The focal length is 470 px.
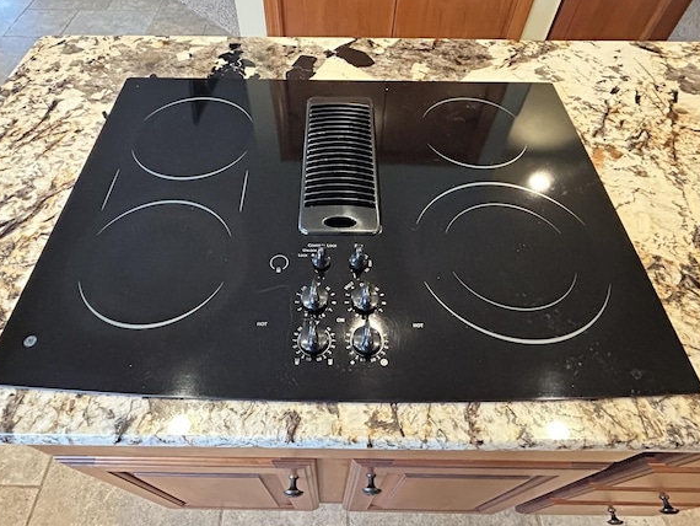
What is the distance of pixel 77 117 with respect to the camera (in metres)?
0.83

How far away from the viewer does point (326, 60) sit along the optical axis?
954 mm

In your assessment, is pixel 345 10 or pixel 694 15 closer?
pixel 345 10

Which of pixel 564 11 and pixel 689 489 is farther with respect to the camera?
pixel 564 11

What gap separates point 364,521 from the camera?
1.31m

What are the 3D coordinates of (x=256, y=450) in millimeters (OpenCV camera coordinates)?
(-133, 264, 666)

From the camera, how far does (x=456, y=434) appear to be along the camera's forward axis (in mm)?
521

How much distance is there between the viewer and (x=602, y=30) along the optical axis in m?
1.76

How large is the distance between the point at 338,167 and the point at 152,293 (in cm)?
33

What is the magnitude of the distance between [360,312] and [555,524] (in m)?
1.13

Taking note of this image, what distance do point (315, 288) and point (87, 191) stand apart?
0.40 metres

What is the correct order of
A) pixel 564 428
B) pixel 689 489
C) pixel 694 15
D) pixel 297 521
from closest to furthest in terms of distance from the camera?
1. pixel 564 428
2. pixel 689 489
3. pixel 297 521
4. pixel 694 15

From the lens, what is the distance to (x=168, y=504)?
1099mm

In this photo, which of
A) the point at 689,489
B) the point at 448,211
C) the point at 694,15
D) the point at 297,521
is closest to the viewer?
the point at 448,211

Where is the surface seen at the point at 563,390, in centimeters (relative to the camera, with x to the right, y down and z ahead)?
(24, 14, 55)

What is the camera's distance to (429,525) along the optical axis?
1310 millimetres

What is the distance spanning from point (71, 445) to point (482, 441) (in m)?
0.49

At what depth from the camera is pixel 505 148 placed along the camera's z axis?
0.80 metres

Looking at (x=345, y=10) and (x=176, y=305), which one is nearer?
(x=176, y=305)

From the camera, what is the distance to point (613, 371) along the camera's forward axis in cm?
56

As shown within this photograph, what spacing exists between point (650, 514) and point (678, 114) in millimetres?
865

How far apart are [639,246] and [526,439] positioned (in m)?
0.34

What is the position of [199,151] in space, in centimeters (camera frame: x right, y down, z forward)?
(-25, -19, 78)
